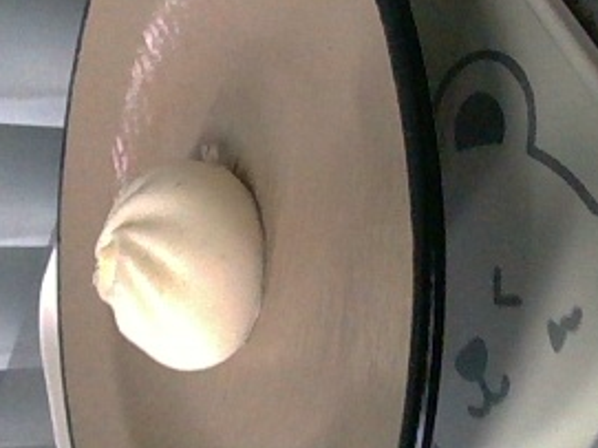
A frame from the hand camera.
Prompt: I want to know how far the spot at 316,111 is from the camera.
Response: about 20.9 cm

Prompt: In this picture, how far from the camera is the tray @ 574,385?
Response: about 17.0 cm

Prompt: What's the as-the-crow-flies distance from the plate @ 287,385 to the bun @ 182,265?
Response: about 4.0 cm

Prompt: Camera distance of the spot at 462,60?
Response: about 19.8 cm

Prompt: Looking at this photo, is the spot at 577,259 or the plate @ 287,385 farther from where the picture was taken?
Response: the plate @ 287,385

